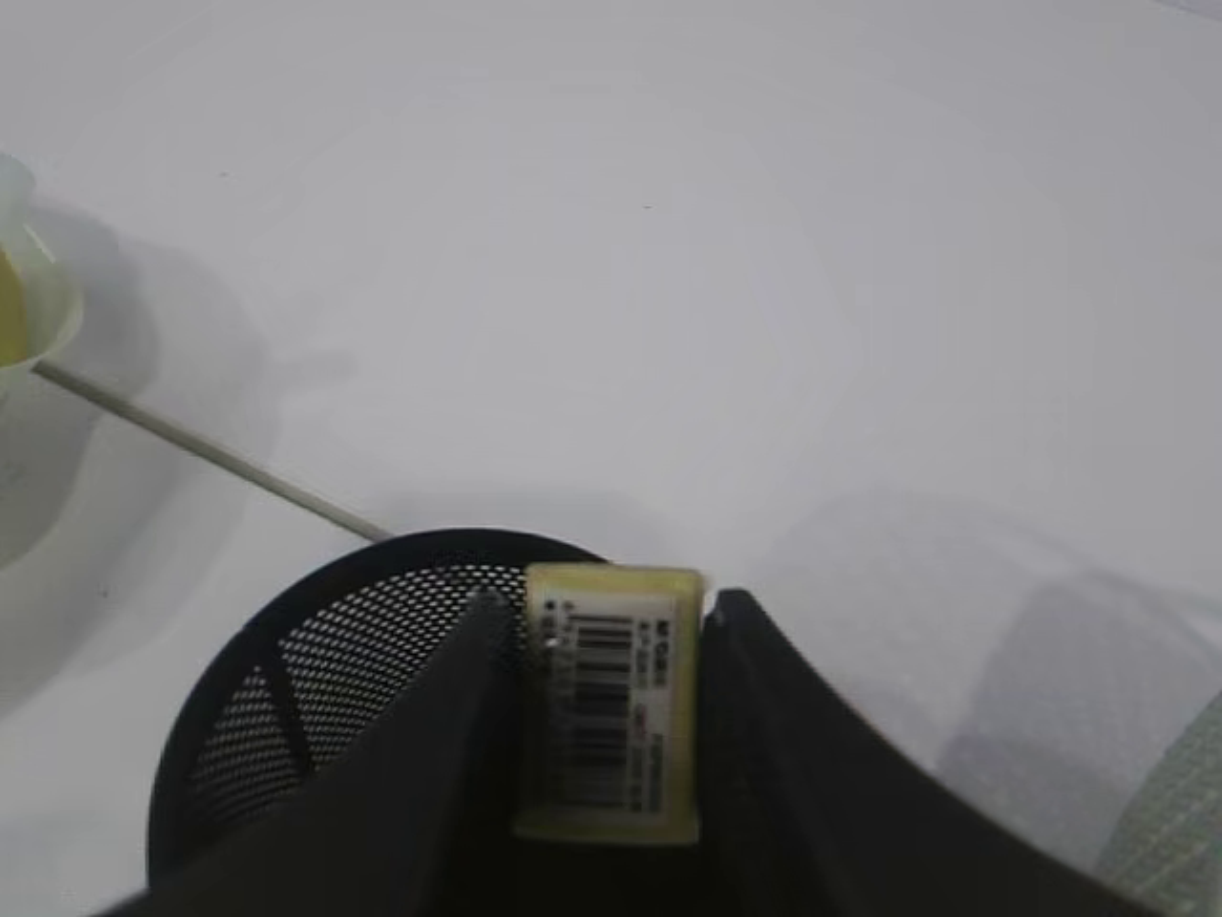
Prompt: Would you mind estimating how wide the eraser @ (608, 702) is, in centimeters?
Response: 2

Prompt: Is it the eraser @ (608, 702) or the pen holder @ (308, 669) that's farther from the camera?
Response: pen holder

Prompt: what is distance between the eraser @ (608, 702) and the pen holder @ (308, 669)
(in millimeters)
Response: 72

